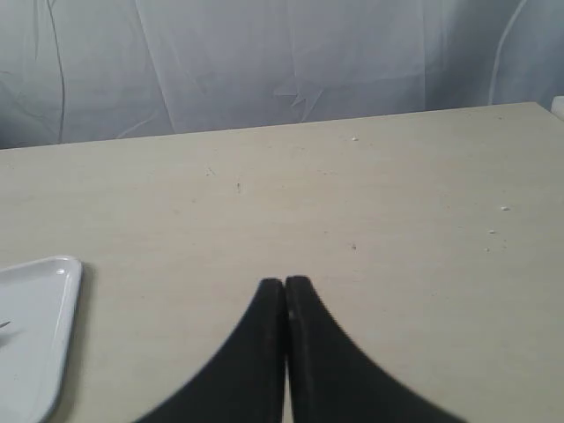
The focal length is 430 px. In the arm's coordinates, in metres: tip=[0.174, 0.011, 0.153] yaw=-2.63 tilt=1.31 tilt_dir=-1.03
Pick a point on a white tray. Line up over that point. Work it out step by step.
White tray: at (38, 290)
Spot straight below the gripper: below the image
Error right in the image ≈ -0.243 m
Error up in the image ≈ 0.204 m
Image right, in the arm's axes = (cos(yaw), sin(yaw)) = (cos(-2.63), sin(-2.63)) = (-0.872, -0.490)
Image up, in the arm's axes = (-sin(yaw), cos(yaw)) = (0.490, -0.872)
Move = error right × image right + error up × image up = -0.243 × (-0.872, -0.490) + 0.204 × (0.490, -0.872) = (0.312, -0.059) m
Target = tip + move = (0.174, 0.011) + (0.312, -0.059) = (0.486, -0.048) m
Distance to move = √(0.312² + (-0.059)²) = 0.318 m
Lined up to begin with (within 0.02 m)? 0.318 ≥ 0.02, so no
